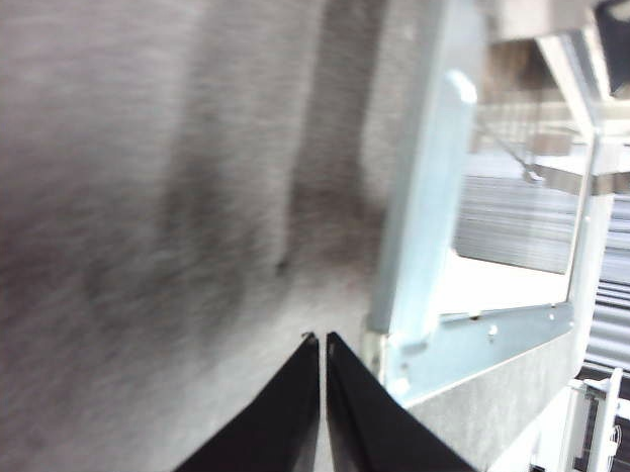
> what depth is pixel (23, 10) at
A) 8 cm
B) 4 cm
A) 8 cm
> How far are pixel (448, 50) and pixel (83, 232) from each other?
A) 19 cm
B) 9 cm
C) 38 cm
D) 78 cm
B) 9 cm
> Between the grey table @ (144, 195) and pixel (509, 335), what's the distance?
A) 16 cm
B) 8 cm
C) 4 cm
A) 16 cm
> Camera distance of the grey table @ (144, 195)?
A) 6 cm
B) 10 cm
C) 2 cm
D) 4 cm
B) 10 cm
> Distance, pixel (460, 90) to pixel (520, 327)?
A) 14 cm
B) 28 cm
A) 14 cm
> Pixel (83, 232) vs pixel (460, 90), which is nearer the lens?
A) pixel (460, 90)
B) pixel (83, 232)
B) pixel (83, 232)
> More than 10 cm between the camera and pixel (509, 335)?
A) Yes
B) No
A) Yes
